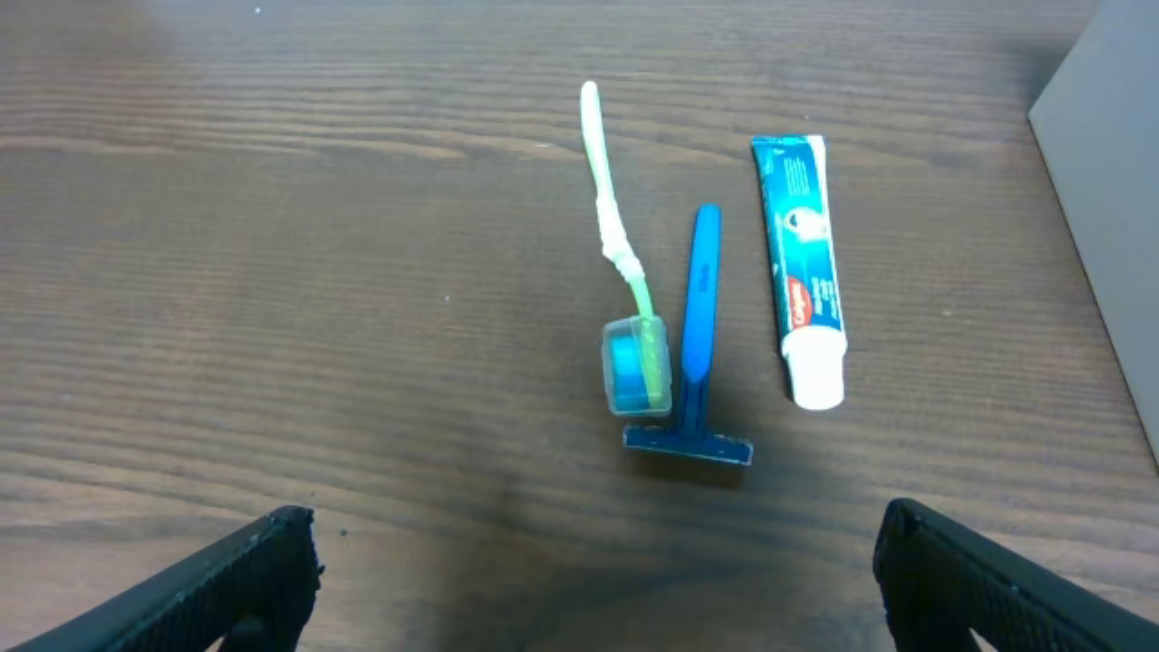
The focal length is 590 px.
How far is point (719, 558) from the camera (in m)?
0.183
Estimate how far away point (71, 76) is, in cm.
35.1
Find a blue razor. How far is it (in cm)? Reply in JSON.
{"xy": [685, 441], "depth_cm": 19.5}
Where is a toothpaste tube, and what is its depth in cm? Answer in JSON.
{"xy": [790, 154], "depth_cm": 25.5}
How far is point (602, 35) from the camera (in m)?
0.341
